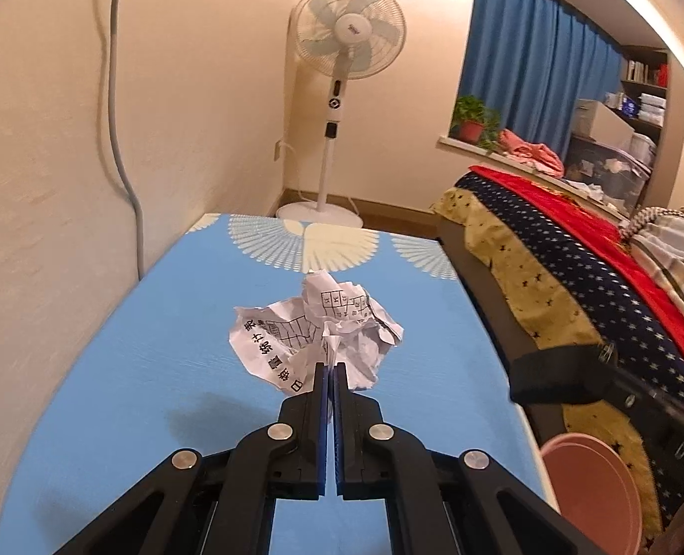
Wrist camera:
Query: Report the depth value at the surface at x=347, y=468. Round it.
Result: 7 cm
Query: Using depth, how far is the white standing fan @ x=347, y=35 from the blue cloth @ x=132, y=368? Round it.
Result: 116 cm
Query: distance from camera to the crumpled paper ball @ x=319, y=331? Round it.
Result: 15 cm
